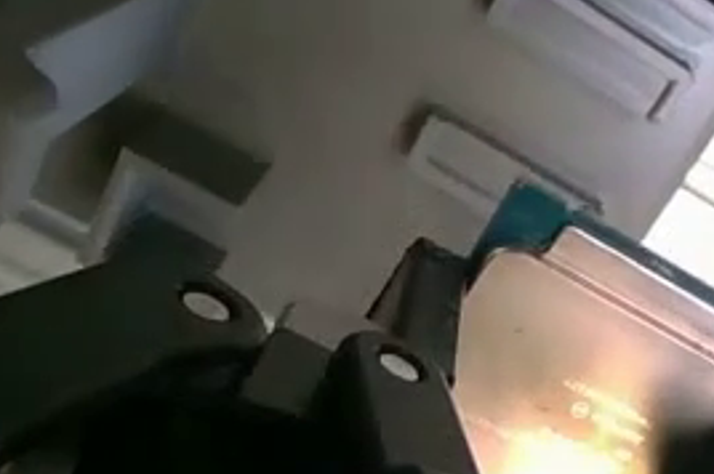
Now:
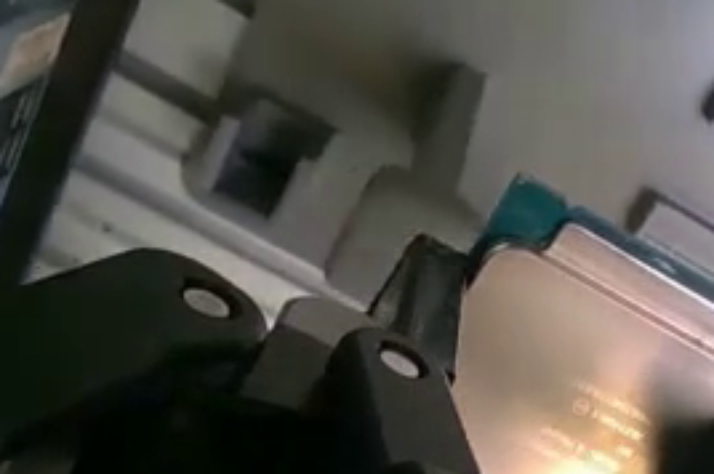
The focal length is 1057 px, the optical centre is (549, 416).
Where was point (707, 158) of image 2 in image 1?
[495, 63]
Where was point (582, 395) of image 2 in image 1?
moved
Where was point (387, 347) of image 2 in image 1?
on the gripper
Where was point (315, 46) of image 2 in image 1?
out of view
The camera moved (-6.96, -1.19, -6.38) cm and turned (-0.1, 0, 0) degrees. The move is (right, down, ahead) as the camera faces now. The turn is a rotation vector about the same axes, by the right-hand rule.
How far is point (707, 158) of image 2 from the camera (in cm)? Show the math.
Same point in image 1: (495, 63)
Lens distortion: small
Corrected for the turn = (495, 63) rotated by (0.1, 0, 0) degrees = (495, 61)
Disparity in x = 495 − 707 = -212 px
Pixels from centre = 495 − 549 = -54 px
Depth = (focal length × move right − pixels from centre × move ahead) / disparity = (1057 × (-6.96) − (-54) × (-6.38)) / (-212) = (-7356.72 − 344.52) / (-212) = -7701.24 / (-212) = 36.3 cm
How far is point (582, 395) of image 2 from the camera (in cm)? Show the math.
Same point in image 1: it moved, so can't triangulate
Depth by eye ≈ 14.0 cm
